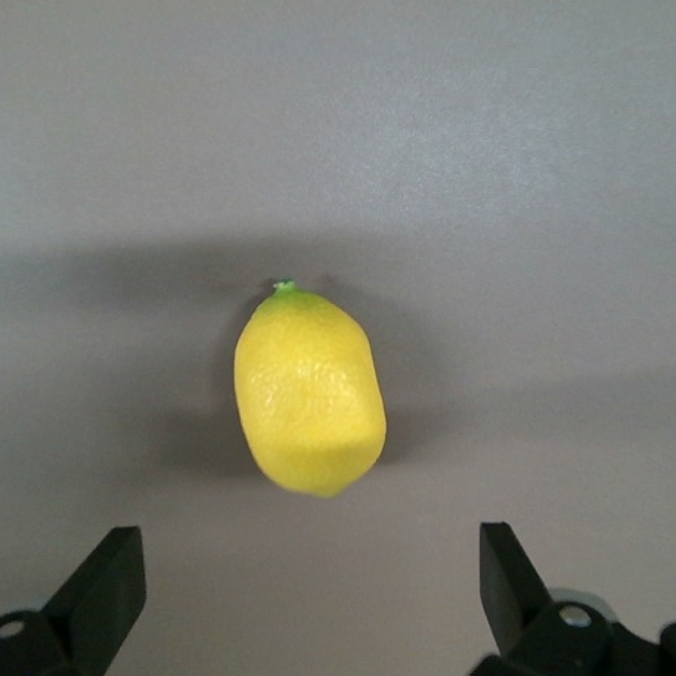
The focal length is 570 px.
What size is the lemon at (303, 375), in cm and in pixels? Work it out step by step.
Physical size ≈ 9.4 cm
Edge pixels: (280, 283), (333, 495)
Apparent size = sqrt((333 - 280)^2 + (495 - 283)^2) = 219 px
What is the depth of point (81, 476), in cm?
28.2
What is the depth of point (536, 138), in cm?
25.0
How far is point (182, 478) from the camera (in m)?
0.282
